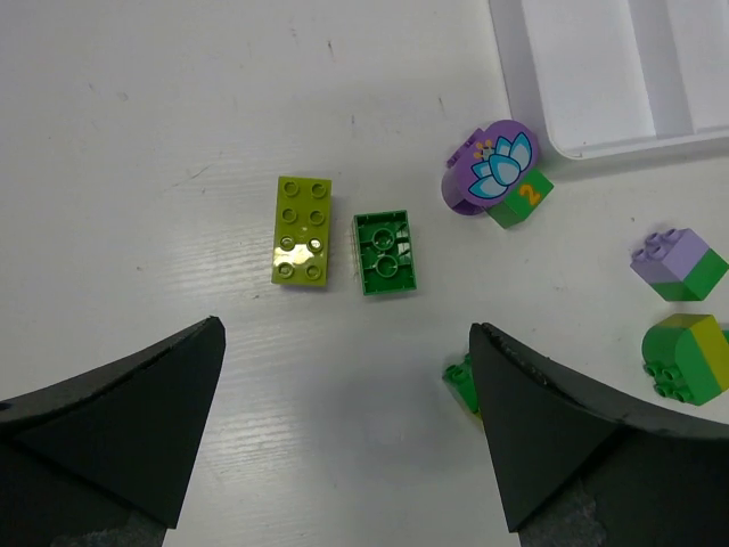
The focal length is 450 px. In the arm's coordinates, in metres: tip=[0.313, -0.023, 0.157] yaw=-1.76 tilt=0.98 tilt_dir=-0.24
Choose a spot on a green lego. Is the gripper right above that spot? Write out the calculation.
Green lego: at (381, 233)
Spot straight below the gripper: (336, 324)
Gap right in the picture ≈ 0.025 m
Gap up in the picture ≈ 0.056 m
Picture right, in the arm's axes = (cos(yaw), sin(yaw)) = (cos(-1.76), sin(-1.76)) = (-0.188, -0.982)
Picture up, in the arm's axes = (-sin(yaw), cos(yaw)) = (0.982, -0.188)
Move = gap right × picture right + gap up × picture up = 0.025 × (-0.188, -0.982) + 0.056 × (0.982, -0.188) = (0.050, -0.035) m
Target = tip + move = (0.313, -0.023) + (0.050, -0.035) = (0.363, -0.058) m
Distance to move = √(0.050² + (-0.035)²) = 0.061 m
Lined up (within 0.02 m)? 0.061 ≥ 0.02, so no
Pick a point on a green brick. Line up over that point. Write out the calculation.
Green brick: at (535, 187)
Spot straight below the gripper: (336, 324)
Gap right in the picture ≈ 0.125 m
Gap up in the picture ≈ 0.089 m
Picture right, in the arm's axes = (cos(yaw), sin(yaw)) = (cos(-1.76), sin(-1.76)) = (-0.188, -0.982)
Picture up, in the arm's axes = (-sin(yaw), cos(yaw)) = (0.982, -0.188)
Move = gap right × picture right + gap up × picture up = 0.125 × (-0.188, -0.982) + 0.089 × (0.982, -0.188) = (0.064, -0.139) m
Target = tip + move = (0.313, -0.023) + (0.064, -0.139) = (0.377, -0.162) m
Distance to move = √(0.064² + (-0.139)²) = 0.153 m
Lined up before the move (within 0.02 m)? 0.153 ≥ 0.02, so no
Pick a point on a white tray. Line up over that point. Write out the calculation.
White tray: at (619, 82)
Spot straight below the gripper: (336, 324)
Gap right in the picture ≈ 0.203 m
Gap up in the picture ≈ 0.178 m
Picture right, in the arm's axes = (cos(yaw), sin(yaw)) = (cos(-1.76), sin(-1.76)) = (-0.188, -0.982)
Picture up, in the arm's axes = (-sin(yaw), cos(yaw)) = (0.982, -0.188)
Move = gap right × picture right + gap up × picture up = 0.203 × (-0.188, -0.982) + 0.178 × (0.982, -0.188) = (0.137, -0.233) m
Target = tip + move = (0.313, -0.023) + (0.137, -0.233) = (0.450, -0.256) m
Distance to move = √(0.137² + (-0.233)²) = 0.270 m
Lined up before the move (within 0.02 m)? 0.270 ≥ 0.02, so no
